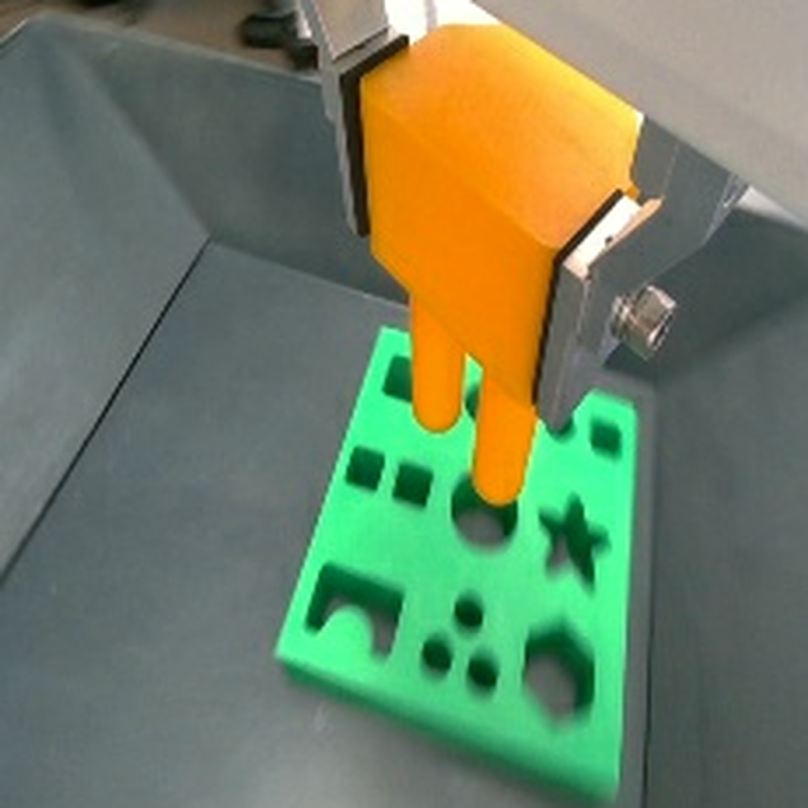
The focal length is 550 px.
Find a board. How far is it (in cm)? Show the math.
Location: (386, 582)
Endpoints: (325, 503), (627, 604)
Apparent size = √((627 - 325)² + (604 - 503)²) = 318 px
Real size ≈ 22.8 cm
Distance from the camera = focal length · real size / apparent size = 550 · 22.8 / 318 = 39.4 cm
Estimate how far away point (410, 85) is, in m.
0.14
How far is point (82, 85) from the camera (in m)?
0.53
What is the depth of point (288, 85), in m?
0.50
